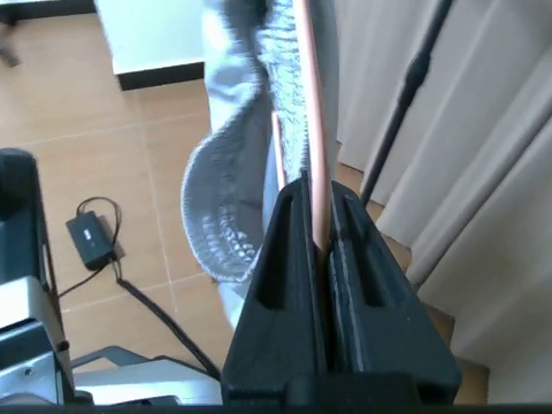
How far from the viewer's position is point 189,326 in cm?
115.9

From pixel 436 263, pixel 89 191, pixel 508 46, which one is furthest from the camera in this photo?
pixel 89 191

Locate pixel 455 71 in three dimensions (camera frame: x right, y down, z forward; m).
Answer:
(0.365, -0.274, 0.739)

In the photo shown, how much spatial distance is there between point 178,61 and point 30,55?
2.737ft

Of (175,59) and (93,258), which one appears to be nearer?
(93,258)

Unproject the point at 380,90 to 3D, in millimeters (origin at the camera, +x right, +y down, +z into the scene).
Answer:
(283, -317, 1003)

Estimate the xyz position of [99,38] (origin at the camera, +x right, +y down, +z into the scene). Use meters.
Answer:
(-0.971, -0.927, 2.060)

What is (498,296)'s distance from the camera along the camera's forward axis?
909 millimetres

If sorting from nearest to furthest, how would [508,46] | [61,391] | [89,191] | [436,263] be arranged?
[61,391] → [508,46] → [436,263] → [89,191]

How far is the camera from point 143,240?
1336 mm

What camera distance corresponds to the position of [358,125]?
1165 mm

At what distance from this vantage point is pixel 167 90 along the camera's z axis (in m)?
1.798

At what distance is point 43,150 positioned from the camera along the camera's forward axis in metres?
1.601

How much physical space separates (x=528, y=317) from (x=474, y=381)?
30.7cm

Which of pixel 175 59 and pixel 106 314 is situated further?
pixel 175 59

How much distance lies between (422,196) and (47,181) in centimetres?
140.3

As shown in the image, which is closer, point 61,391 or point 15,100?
point 61,391

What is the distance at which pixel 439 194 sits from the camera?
0.989 meters

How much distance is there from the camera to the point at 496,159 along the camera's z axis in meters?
0.771

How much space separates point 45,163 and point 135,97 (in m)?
0.499

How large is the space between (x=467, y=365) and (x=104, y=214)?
52.19 inches

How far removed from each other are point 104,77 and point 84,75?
10.4 cm

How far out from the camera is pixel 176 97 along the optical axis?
69.40 inches
